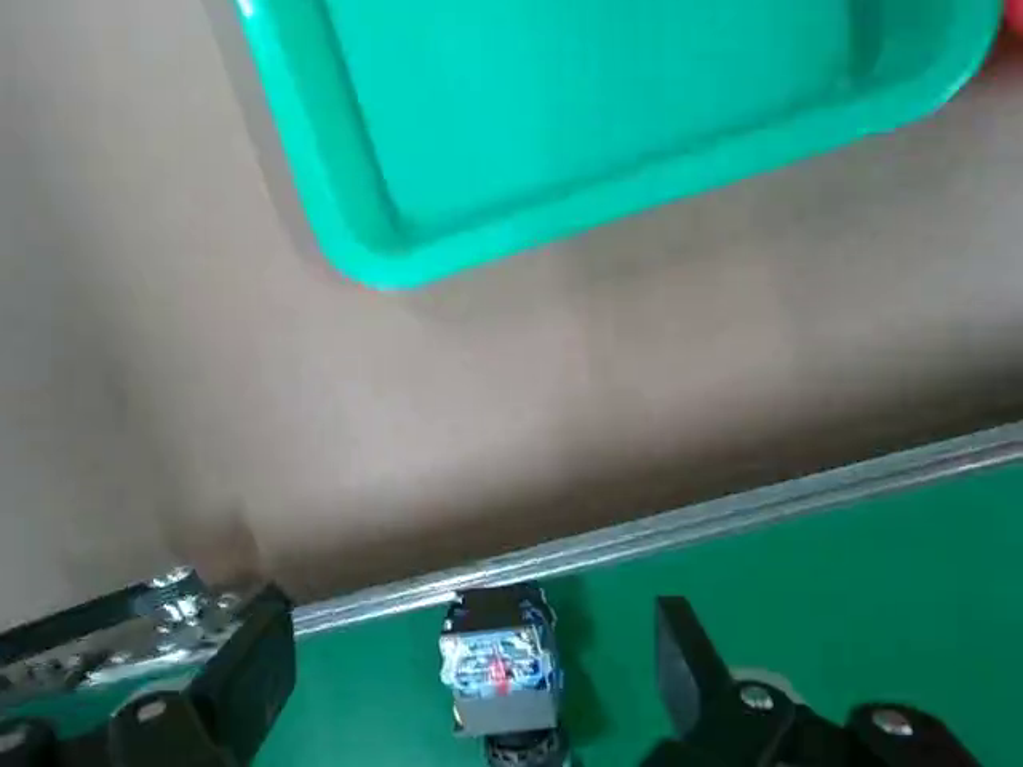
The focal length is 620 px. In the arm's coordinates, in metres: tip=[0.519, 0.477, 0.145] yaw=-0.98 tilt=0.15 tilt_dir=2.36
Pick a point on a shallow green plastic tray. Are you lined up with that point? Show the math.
Shallow green plastic tray: pixel (459, 135)
Going straight down, the gripper lands at: (539, 458)
Offset right in the image ≈ -0.035 m
Offset up in the image ≈ 0.147 m
Image right, in the arm's axes = (cos(yaw), sin(yaw)) = (cos(-0.98), sin(-0.98)) = (0.557, -0.830)
Image up, in the arm's axes = (-sin(yaw), cos(yaw)) = (0.830, 0.557)
Move = offset right * image right + offset up * image up = -0.035 * (0.557, -0.830) + 0.147 * (0.830, 0.557) = (0.103, 0.111) m
New position = tip + move = (0.519, 0.477) + (0.103, 0.111) = (0.622, 0.588) m
Distance to move = sqrt(0.103^2 + 0.111^2) = 0.151 m
Lined up (within 0.02 m)? 0.151 >= 0.02, so no
